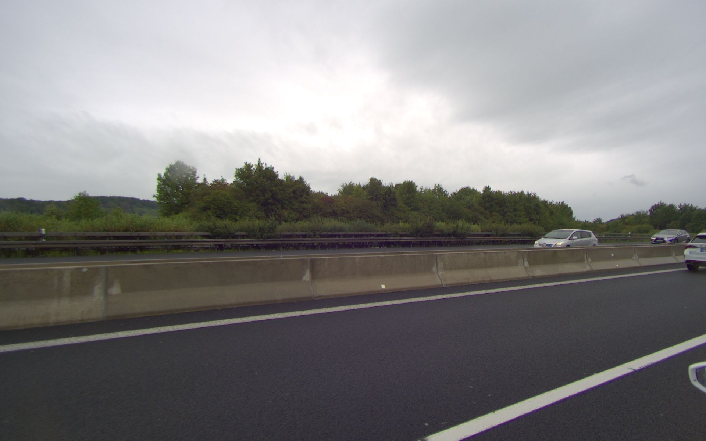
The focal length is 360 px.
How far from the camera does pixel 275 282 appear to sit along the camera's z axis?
7088 mm

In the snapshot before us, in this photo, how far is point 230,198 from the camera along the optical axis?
4510 cm

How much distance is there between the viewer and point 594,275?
1092 cm

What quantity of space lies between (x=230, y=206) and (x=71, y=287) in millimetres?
41828

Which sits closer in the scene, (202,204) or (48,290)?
(48,290)

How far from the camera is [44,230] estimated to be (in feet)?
56.9

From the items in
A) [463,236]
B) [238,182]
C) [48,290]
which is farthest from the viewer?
[238,182]

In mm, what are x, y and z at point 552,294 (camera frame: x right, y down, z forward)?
(4281, 1491, 7869)

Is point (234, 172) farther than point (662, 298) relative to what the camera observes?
Yes

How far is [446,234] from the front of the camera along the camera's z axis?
30.4 m

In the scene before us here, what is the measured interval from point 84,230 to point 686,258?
84.4 feet

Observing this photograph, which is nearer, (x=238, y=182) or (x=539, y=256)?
(x=539, y=256)

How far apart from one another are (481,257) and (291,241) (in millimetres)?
17659

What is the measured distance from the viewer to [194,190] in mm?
48604

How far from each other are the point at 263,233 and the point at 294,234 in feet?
7.76

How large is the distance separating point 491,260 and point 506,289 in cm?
222

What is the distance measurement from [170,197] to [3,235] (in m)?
32.7

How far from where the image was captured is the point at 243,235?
22.4 meters

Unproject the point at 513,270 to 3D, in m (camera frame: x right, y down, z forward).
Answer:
(4.66, 1.35, 10.68)

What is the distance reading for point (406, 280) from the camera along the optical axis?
8598 millimetres

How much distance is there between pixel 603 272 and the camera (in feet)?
38.1

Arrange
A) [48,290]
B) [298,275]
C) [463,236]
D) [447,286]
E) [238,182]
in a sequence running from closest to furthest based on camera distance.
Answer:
[48,290]
[298,275]
[447,286]
[463,236]
[238,182]

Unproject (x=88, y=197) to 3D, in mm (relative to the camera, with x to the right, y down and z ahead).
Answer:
(-29418, -2684, 39863)
